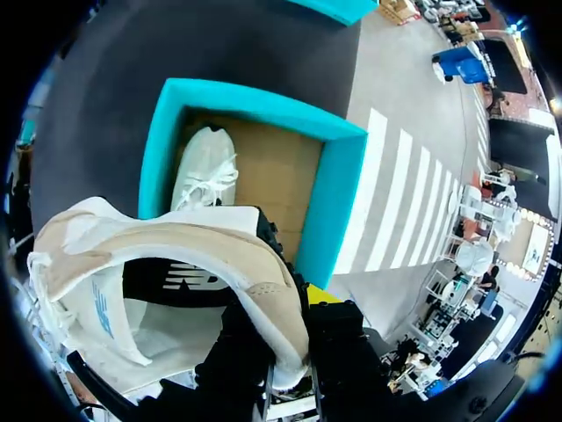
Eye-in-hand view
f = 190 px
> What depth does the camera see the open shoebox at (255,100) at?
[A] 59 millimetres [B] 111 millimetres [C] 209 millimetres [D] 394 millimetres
C
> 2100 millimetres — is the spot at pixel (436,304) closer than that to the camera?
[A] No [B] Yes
A
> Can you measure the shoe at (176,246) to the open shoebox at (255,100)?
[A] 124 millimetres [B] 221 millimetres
B
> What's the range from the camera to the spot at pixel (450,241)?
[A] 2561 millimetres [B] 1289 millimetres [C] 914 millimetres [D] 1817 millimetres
A
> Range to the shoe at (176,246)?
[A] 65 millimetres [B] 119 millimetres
A
